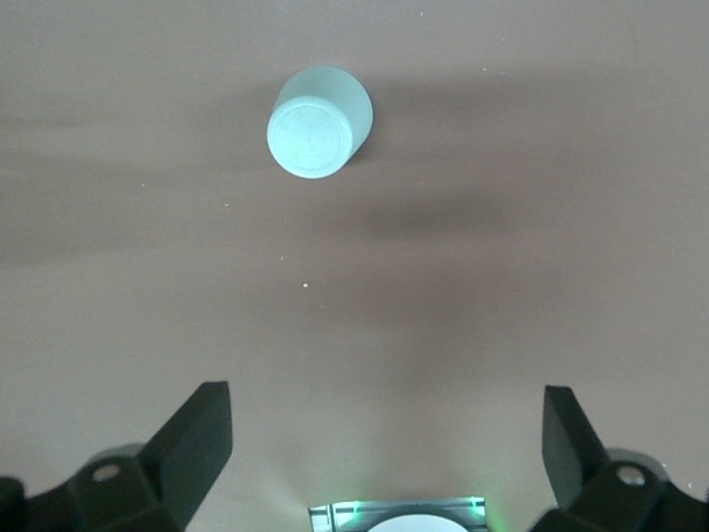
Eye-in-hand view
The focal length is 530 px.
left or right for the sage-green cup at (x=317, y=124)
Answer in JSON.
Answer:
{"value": "left"}
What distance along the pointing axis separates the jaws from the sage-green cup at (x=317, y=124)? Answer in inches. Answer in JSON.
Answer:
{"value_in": 7.6}
